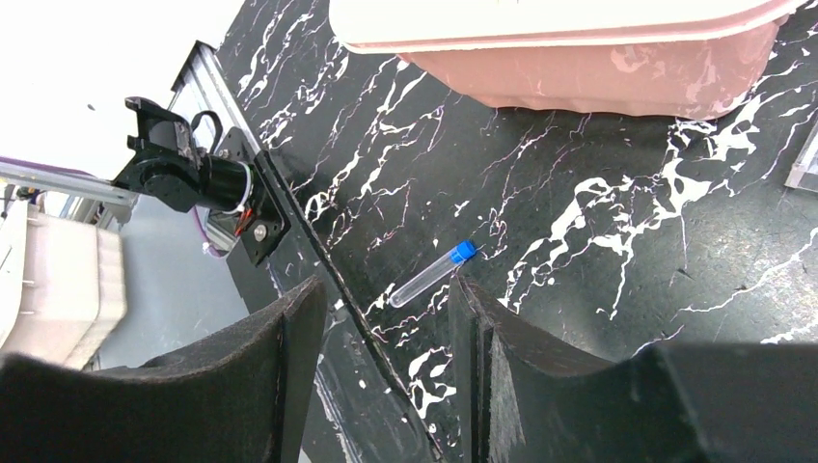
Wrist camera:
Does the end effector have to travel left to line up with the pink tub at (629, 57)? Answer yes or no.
No
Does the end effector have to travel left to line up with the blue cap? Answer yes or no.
No
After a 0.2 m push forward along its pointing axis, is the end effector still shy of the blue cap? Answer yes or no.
No
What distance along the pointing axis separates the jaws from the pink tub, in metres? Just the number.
0.085
